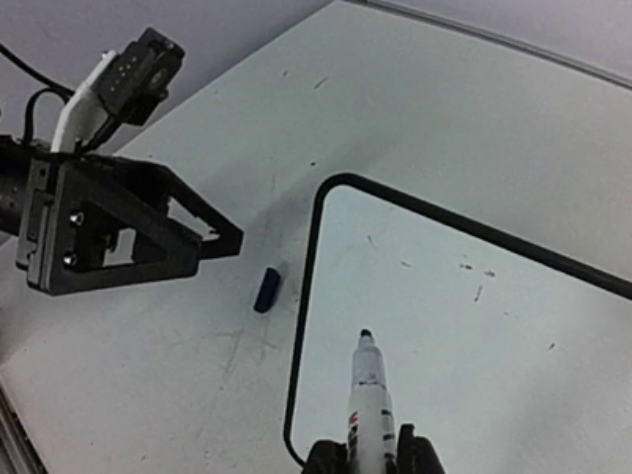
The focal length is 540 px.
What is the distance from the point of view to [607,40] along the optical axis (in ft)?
1.870

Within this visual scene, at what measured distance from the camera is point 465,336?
0.811 ft

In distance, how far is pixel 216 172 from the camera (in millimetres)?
613

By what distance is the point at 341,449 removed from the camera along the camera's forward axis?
3.70 inches

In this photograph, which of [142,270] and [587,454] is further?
[142,270]

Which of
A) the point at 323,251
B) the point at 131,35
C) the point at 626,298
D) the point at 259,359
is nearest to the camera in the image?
the point at 626,298

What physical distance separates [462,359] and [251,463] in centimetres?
21.3

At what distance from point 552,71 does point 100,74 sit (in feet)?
1.742

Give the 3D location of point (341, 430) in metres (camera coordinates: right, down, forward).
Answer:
(0.014, 0.119, 0.320)

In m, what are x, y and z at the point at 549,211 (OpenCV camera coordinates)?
(0.215, -0.021, 0.469)

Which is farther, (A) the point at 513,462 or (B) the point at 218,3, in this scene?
(B) the point at 218,3

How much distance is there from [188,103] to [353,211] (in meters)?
0.524

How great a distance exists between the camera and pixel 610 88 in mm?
553

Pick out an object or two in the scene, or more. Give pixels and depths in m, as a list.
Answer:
- small dark marker cap [265, 288]: 0.483 m
- white marker [369, 402]: 0.109 m

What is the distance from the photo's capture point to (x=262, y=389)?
0.426 meters

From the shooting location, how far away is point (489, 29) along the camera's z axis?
0.709 meters

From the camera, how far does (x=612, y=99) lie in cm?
54.3

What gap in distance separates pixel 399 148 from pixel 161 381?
33.5 cm
